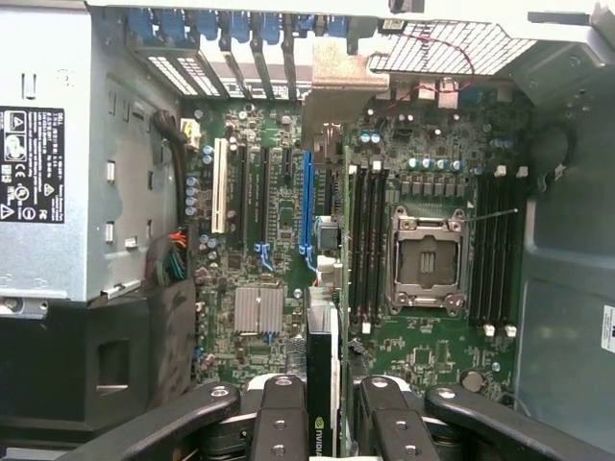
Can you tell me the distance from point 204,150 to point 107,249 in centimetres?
14.5

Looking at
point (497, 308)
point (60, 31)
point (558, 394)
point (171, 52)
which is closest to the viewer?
point (60, 31)

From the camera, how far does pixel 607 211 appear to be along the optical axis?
0.26 metres

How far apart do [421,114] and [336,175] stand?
96 millimetres

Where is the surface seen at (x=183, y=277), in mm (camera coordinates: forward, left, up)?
(335, 110, -37)

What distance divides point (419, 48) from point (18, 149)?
0.27 meters

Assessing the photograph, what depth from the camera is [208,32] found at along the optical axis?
0.23 metres

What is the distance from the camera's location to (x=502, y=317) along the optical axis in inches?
14.10

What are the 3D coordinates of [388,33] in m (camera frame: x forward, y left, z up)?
(0.229, -0.050, 0.123)

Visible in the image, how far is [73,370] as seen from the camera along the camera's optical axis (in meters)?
0.21

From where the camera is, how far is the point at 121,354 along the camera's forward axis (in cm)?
23.2

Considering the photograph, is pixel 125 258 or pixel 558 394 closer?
pixel 125 258

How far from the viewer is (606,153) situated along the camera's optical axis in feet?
0.86

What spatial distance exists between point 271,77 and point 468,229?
8.82 inches

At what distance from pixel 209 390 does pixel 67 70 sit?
20.3 centimetres

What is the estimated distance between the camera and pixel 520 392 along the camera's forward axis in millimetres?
352

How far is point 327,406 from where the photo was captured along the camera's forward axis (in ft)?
0.39

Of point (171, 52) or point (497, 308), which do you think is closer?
point (171, 52)

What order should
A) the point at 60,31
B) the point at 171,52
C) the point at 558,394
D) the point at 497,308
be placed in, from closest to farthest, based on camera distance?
the point at 60,31
the point at 171,52
the point at 558,394
the point at 497,308

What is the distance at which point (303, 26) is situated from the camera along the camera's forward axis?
9.26 inches

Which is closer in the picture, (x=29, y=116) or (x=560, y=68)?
(x=29, y=116)

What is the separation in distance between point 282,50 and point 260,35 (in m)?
0.02

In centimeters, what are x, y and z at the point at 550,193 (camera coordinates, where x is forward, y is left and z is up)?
(32.7, -21.2, 3.6)
